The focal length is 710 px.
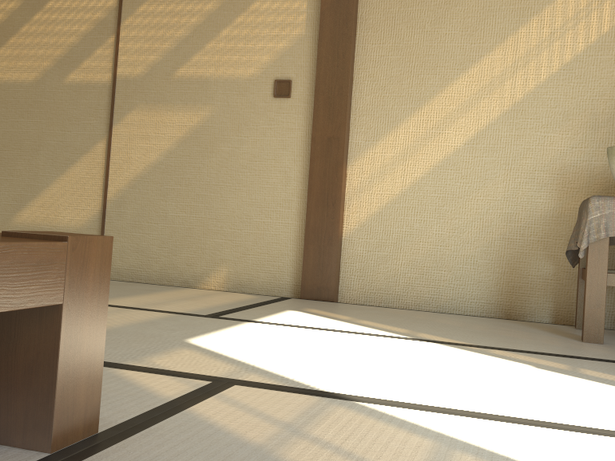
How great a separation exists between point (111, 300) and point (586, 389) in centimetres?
207

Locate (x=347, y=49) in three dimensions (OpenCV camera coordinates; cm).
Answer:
(21, -96, 373)

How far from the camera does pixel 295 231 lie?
389 centimetres

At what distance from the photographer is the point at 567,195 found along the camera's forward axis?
3.46m

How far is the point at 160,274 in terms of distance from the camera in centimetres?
413

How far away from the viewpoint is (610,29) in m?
3.41

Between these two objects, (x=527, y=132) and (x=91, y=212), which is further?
(x=91, y=212)

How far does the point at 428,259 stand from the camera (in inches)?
144

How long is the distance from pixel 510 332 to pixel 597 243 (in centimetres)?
51

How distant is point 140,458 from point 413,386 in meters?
0.85

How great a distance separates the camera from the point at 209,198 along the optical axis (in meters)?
4.05

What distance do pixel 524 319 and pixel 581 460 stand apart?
2303mm

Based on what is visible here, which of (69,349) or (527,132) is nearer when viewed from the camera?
(69,349)

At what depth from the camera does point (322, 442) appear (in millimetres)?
1306

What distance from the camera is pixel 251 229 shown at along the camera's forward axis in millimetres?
3968

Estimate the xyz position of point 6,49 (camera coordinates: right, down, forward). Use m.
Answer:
(-1.91, -1.15, 4.51)

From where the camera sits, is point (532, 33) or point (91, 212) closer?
point (532, 33)

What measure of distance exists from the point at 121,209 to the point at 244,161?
2.70 feet

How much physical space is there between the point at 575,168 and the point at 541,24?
2.46 feet

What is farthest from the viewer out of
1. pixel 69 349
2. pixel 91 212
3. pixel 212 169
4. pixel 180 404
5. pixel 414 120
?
pixel 91 212

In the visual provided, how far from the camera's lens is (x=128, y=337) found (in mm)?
2261

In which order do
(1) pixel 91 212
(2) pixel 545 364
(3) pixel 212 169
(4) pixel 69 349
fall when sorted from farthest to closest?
(1) pixel 91 212 → (3) pixel 212 169 → (2) pixel 545 364 → (4) pixel 69 349

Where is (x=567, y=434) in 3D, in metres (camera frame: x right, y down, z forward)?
(0.54, 0.42, 1.46)
